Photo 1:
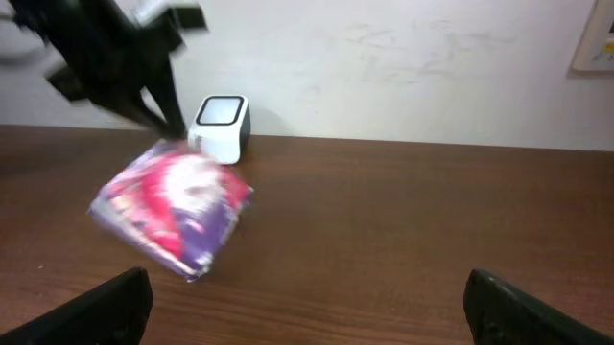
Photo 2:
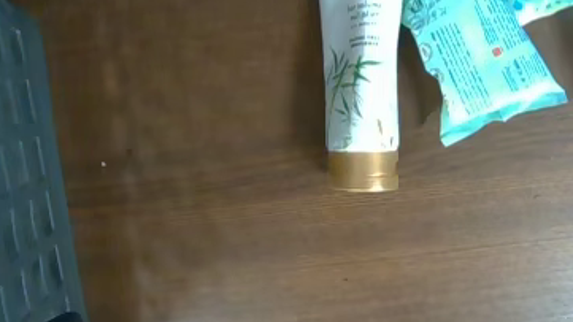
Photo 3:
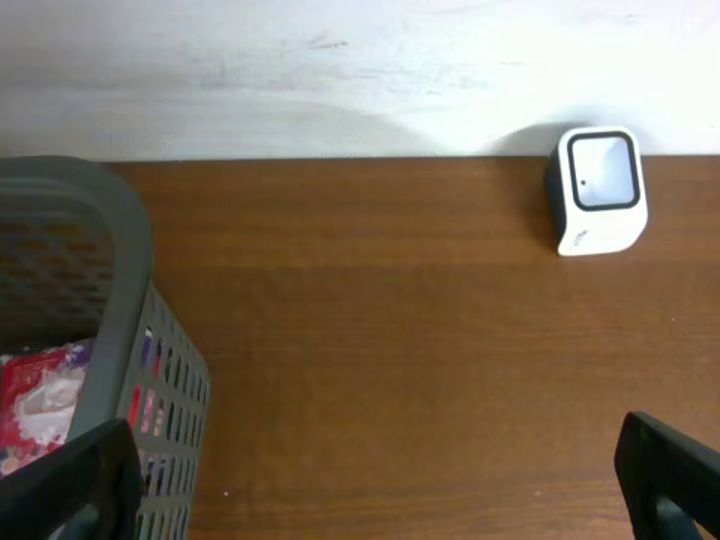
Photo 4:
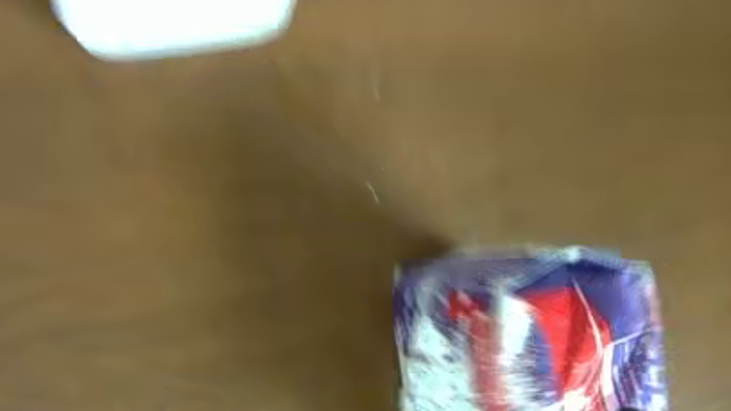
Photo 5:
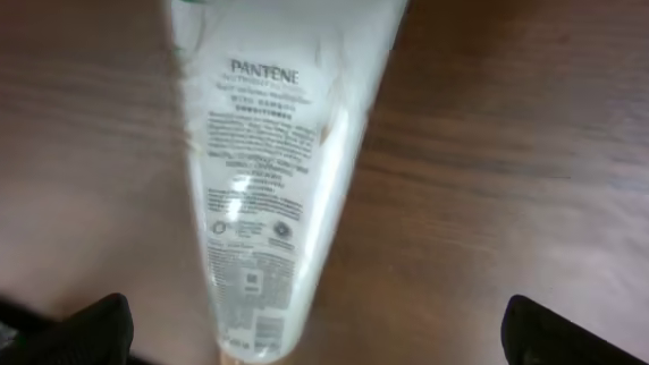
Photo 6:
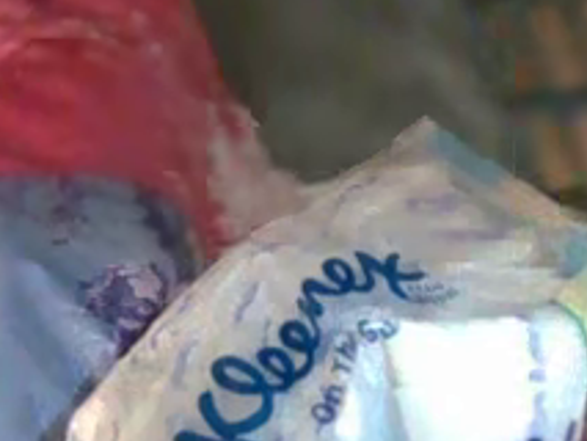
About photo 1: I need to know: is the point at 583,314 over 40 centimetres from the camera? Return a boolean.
False

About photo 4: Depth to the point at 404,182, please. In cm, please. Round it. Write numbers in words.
Thirty centimetres

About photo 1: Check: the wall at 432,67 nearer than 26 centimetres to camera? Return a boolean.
False

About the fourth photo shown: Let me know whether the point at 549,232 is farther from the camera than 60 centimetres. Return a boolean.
False

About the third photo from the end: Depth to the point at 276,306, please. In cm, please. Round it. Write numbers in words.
Twenty-seven centimetres

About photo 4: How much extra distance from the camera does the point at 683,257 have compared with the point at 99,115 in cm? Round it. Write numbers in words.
Ten centimetres

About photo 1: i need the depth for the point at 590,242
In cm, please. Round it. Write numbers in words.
Thirty-five centimetres

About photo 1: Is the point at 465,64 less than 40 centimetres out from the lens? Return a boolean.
False

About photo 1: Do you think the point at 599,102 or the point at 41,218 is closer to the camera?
The point at 41,218

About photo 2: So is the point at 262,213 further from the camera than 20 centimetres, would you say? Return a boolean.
True

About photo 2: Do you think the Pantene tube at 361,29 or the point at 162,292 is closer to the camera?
The Pantene tube at 361,29

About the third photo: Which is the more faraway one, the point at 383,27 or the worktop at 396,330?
The worktop at 396,330

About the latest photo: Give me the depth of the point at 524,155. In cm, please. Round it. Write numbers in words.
Twenty-nine centimetres

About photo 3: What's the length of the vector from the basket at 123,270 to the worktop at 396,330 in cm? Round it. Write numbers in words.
Thirty-three centimetres

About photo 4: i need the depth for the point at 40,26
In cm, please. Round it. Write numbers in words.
Twenty-five centimetres

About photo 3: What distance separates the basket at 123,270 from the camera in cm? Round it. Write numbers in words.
Twenty-five centimetres

